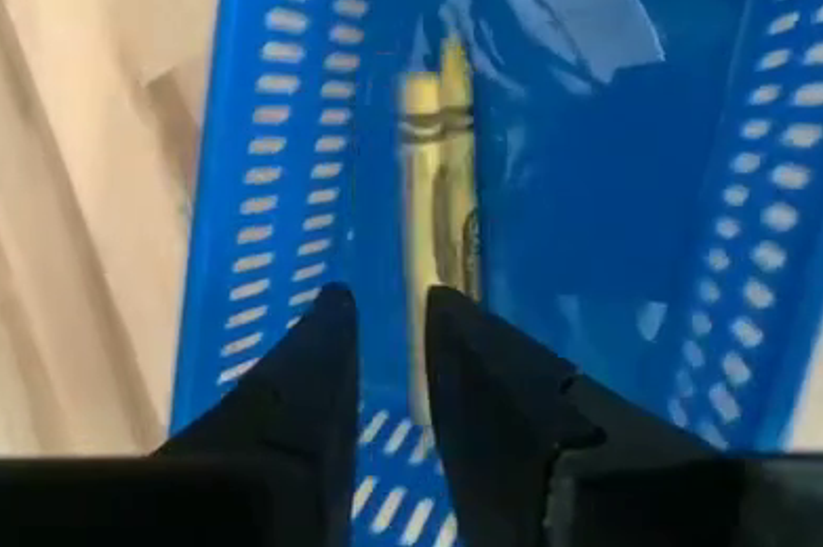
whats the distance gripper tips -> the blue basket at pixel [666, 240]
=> 85 millimeters
